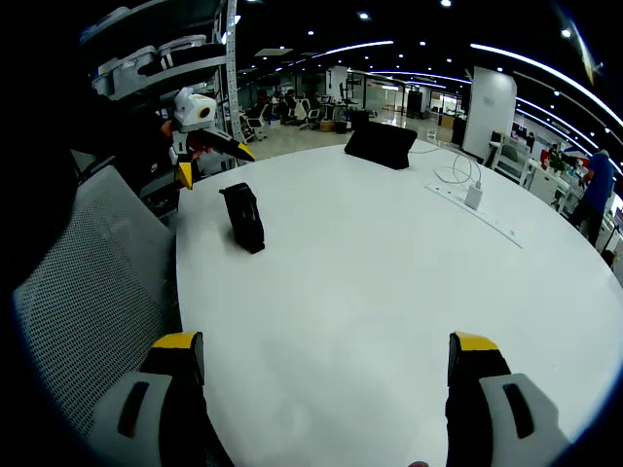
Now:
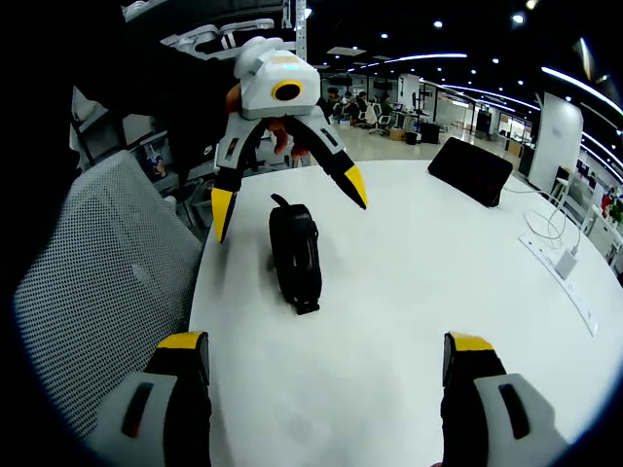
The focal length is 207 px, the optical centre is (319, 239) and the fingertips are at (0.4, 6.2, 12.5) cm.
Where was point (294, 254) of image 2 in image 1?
[243, 210]
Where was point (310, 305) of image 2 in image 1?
[258, 245]
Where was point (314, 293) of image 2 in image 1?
[260, 235]
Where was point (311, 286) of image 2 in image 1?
[256, 231]
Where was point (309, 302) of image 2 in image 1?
[256, 242]
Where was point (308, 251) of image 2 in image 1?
[251, 209]
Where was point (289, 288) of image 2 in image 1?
[243, 235]
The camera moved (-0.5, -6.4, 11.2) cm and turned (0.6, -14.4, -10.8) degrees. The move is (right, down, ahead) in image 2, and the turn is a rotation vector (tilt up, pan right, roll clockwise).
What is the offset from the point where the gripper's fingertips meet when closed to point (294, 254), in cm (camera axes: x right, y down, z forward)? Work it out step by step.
Same point in image 1: (243, 210)
Lens distortion: small
Without the rotation = (243, 210) rotated by (-0.6, 14.4, 10.8) degrees = (304, 205)
Disparity in y = 205 − 254 = -49 px
Pixels from centre = 205 − 239 = -34 px
Depth = (focal length × move down − pixels from centre × move ahead) / disparity = (207 × (-6.4) − (-34) × 11.2) / (-49) = (-1324.8 − (-380.8)) / (-49) = -944 / (-49) = 19.3 cm
Right of the camera = (x − centre x) × depth / focal length = (294 − 319) × 19.3 / 207 = -2.3 cm
Down from the camera = (y − centre y) × depth / focal length = (254 − 239) × 19.3 / 207 = 1.4 cm
From the fingertips = (right, down, depth) − fingertips = (-2.3, 1.4, 19.3) − (0.4, 6.2, 12.5) = (-2.7, -4.8, 6.8) cm
If I closed now, would that point be between the fingertips? no
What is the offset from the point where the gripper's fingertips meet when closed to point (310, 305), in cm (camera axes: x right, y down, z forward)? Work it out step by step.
Same point in image 1: (258, 245)
Lens distortion: small
Without the rotation = (258, 245) rotated by (-0.6, 14.4, 10.8) degrees = (311, 241)
Disparity in y = 241 − 305 = -64 px
Pixels from centre = 241 − 239 = 2 px
Depth = (focal length × move down − pixels from centre × move ahead) / disparity = (207 × (-6.4) − 2 × 11.2) / (-64) = (-1324.8 − 22.4) / (-64) = -1347.2 / (-64) = 21.1 cm
Right of the camera ≈ -0.9 cm
Down from the camera ≈ 7.0 cm
From the fingertips = (right, down, depth) − fingertips = (-0.9, 7.0, 21.1) − (0.4, 6.2, 12.5) = (-1.3, 0.8, 8.6) cm
If I closed now, would that point be between the fingertips? no
